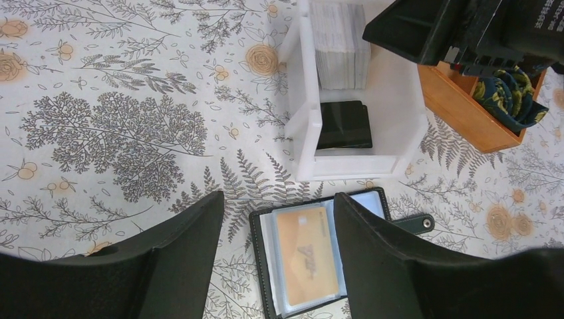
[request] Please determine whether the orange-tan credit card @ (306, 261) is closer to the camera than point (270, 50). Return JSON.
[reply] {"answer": true}
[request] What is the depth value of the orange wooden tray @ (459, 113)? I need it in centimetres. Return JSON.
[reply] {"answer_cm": 35.6}
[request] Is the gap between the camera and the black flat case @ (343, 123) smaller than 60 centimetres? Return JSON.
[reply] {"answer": true}
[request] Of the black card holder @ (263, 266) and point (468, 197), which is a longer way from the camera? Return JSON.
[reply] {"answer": "point (468, 197)"}
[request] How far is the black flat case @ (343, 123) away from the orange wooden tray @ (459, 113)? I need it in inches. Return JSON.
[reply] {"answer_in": 6.1}
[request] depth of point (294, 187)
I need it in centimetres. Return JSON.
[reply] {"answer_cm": 30.2}
